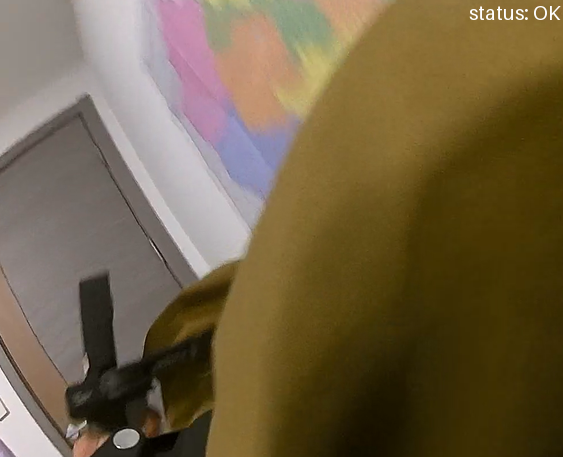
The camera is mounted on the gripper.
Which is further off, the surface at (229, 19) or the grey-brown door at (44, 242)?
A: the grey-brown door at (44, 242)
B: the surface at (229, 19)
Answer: A
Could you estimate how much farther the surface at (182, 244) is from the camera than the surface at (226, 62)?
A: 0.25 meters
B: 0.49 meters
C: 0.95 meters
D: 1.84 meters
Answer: C
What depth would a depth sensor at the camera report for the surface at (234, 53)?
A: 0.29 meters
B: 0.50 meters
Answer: B
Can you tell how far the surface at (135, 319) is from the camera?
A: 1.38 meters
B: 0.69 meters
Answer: A
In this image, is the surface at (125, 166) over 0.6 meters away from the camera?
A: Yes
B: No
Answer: A
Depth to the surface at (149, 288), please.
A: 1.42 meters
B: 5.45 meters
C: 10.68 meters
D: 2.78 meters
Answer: A
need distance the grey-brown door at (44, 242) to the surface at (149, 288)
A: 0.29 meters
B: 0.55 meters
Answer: B
